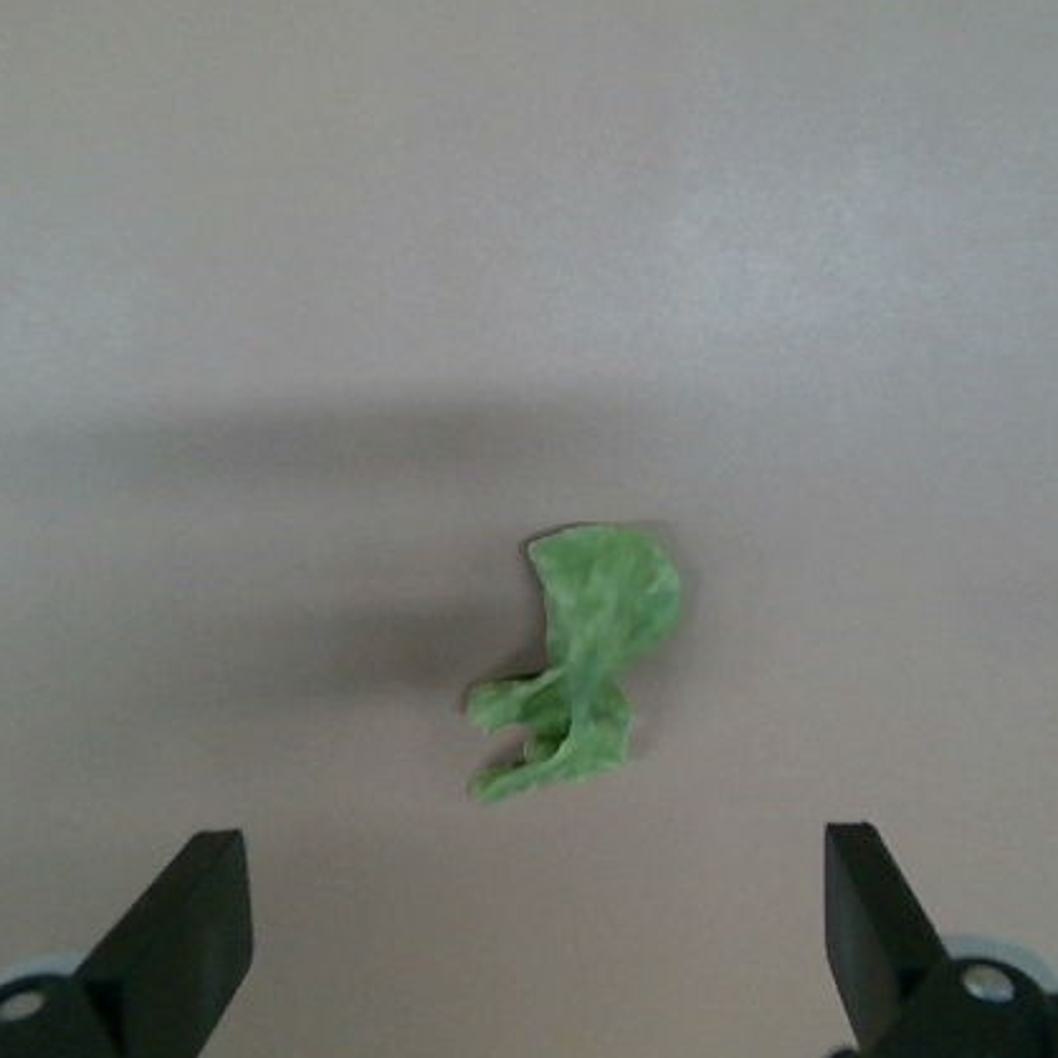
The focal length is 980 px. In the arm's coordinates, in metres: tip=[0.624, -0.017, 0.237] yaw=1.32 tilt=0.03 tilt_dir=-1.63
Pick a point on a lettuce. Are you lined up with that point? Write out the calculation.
Lettuce: pixel (585, 659)
Spot straight below the gripper: (589, 558)
Error right in the image ≈ -0.001 m
Error up in the image ≈ -0.040 m
Image right, in the arm's axes = (cos(yaw), sin(yaw)) = (cos(1.32), sin(1.32)) = (0.248, 0.969)
Image up, in the arm's axes = (-sin(yaw), cos(yaw)) = (-0.969, 0.248)
Move = error right × image right + error up × image up = -0.001 × (0.248, 0.969) + (-0.040) × (-0.969, 0.248) = (0.039, -0.011) m
Target = tip + move = (0.624, -0.017) + (0.039, -0.011) = (0.663, -0.028) m
Distance to move = √(0.039² + (-0.011)²) = 0.041 m
Lined up (within 0.02 m)? 0.041 ≥ 0.02, so no
